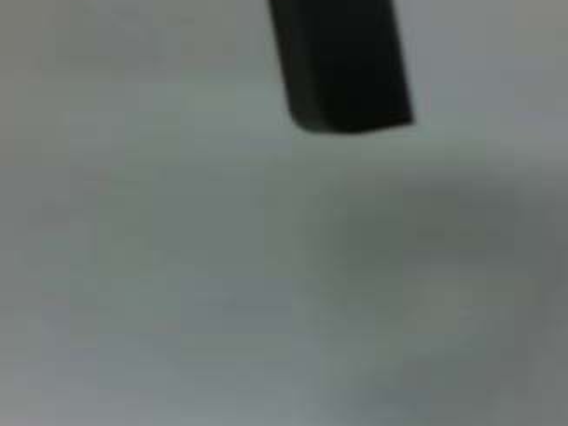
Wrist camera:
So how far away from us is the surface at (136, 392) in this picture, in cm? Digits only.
18.6
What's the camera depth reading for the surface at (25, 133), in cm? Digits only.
19.1
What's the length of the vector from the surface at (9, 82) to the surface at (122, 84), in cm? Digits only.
2.0
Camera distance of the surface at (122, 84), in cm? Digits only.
19.0
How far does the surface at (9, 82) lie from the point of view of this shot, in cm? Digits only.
19.2
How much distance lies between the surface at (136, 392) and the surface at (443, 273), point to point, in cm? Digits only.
5.8
